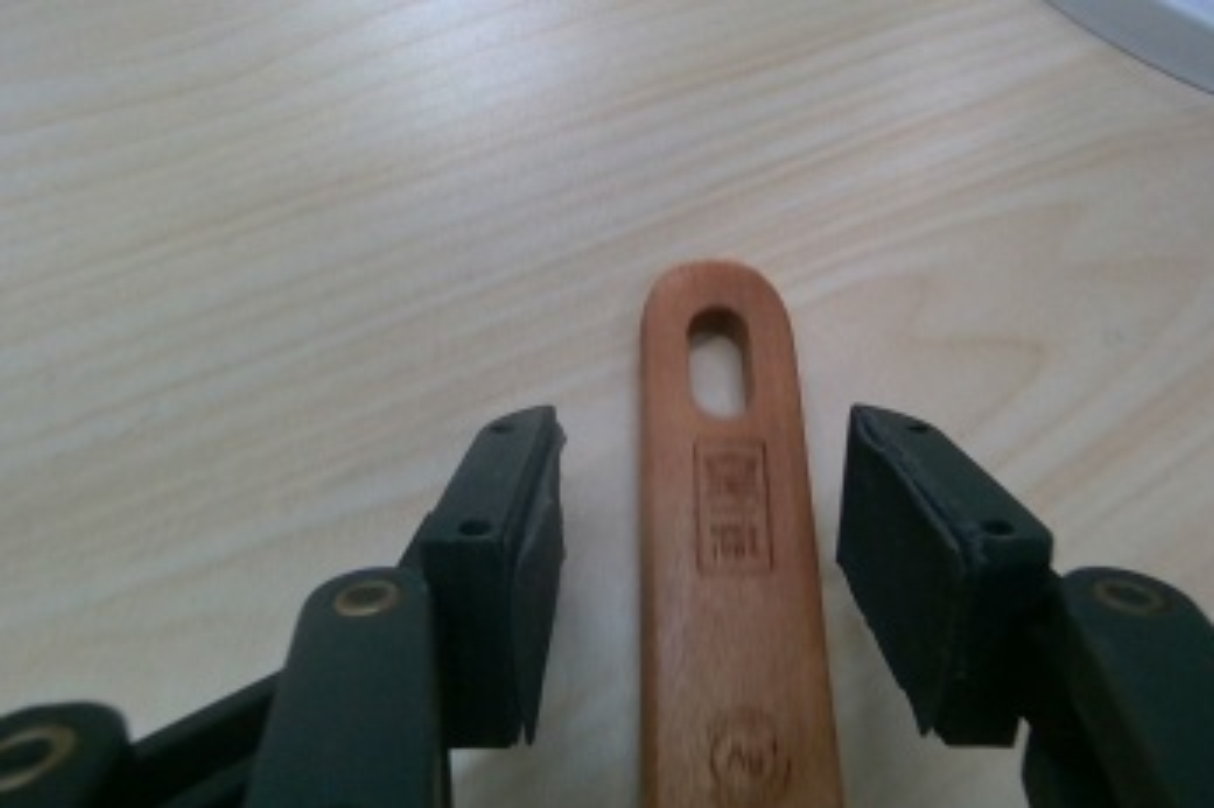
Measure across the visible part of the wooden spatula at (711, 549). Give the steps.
Physical size ≈ 2.4 cm
Edge pixels: (641, 549), (813, 549)
Size in pixels = 813 - 641 = 172 px
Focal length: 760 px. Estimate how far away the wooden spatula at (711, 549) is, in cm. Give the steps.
Distance from the camera = focal length · physical size / size in pixels = 760 · 2.4 / 172 = 10.6 cm
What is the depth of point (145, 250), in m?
0.13
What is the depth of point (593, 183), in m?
0.14
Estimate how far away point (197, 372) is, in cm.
12.0
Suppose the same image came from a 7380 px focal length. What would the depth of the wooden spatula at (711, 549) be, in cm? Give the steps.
Distance from the camera = focal length · physical size / size in pixels = 7380 · 2.4 / 172 = 103.0 cm
